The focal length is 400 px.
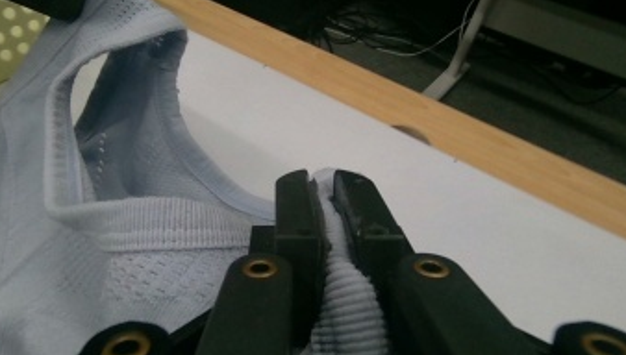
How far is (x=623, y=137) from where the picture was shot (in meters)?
1.61

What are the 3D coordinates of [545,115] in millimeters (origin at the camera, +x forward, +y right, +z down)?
(1640, 911, -244)

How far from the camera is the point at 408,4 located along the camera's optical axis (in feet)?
5.65

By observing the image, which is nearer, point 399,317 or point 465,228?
point 399,317

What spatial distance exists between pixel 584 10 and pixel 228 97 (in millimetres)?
1545

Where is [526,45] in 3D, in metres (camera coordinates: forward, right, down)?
(1.858, 0.953, -0.593)

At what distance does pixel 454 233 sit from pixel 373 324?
23.4 cm

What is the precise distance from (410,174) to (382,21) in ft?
5.88

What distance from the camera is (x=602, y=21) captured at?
139.8cm

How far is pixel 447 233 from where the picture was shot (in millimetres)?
292

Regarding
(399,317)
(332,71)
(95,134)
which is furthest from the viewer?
(332,71)

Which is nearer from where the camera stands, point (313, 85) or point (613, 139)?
point (313, 85)

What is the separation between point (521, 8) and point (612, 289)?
144.7cm

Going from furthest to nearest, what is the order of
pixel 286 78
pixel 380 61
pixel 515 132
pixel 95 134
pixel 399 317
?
pixel 380 61
pixel 515 132
pixel 286 78
pixel 95 134
pixel 399 317

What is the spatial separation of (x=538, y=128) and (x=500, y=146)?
1.35 metres

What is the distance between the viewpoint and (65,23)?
0.18 meters

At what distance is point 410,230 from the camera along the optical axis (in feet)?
0.95

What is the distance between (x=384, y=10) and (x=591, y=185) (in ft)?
5.71

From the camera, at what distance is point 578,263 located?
29.3cm

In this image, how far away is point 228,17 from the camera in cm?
48.8

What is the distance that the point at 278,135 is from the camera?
33.2 centimetres

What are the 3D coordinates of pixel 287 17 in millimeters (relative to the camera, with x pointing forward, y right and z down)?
(1630, -104, -651)

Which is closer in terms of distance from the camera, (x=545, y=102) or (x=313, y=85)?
(x=313, y=85)
